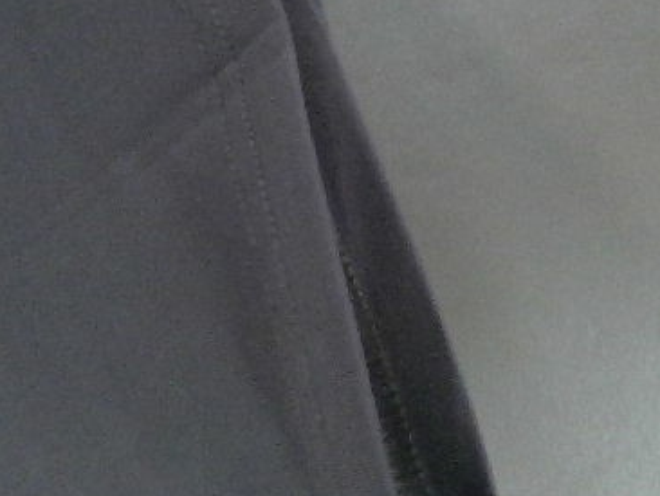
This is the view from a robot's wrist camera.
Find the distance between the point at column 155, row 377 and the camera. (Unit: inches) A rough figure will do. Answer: 8 inches.
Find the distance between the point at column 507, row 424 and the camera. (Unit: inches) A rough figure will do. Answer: 8 inches.
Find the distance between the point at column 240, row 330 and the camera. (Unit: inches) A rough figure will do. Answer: 8 inches.
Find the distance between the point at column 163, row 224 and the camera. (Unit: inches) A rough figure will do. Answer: 8 inches.
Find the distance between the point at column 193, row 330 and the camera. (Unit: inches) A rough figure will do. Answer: 8 inches.
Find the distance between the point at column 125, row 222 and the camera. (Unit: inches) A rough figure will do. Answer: 8 inches.
